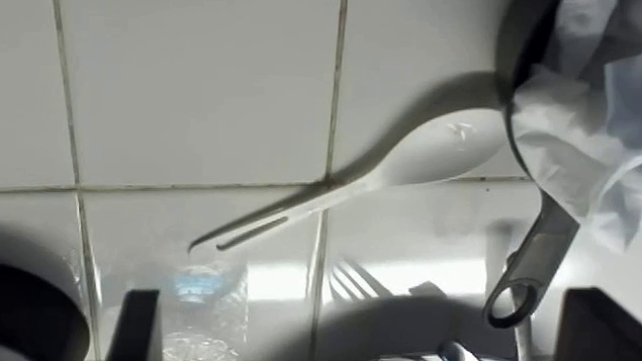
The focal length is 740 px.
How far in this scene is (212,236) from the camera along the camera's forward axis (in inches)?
13.37

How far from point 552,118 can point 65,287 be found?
0.22m

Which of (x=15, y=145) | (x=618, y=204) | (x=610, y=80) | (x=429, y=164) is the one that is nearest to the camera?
(x=610, y=80)

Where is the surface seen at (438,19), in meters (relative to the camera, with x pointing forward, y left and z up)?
(0.310, -0.046, 0.064)

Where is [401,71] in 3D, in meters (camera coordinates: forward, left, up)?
(0.318, -0.033, 0.045)

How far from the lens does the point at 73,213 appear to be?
321mm

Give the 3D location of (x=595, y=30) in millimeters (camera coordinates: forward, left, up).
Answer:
(279, -95, 52)

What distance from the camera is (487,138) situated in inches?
13.33

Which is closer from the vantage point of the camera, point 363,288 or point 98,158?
point 98,158

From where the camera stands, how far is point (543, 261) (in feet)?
1.15

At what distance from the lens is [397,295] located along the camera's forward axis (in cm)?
37.4

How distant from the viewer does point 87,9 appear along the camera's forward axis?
0.28m

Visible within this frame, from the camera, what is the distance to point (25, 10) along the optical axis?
276 mm

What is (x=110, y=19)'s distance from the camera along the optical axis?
284 millimetres

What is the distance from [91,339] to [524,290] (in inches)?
8.27

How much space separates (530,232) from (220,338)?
156 millimetres

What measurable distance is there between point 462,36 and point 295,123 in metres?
0.08

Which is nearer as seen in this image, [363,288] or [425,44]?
[425,44]

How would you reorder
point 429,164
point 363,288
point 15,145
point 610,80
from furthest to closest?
point 363,288
point 429,164
point 15,145
point 610,80

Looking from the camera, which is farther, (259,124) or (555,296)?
(555,296)

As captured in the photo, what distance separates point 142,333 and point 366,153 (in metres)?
0.21

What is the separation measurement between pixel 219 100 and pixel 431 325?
0.542 ft

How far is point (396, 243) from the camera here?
0.36m
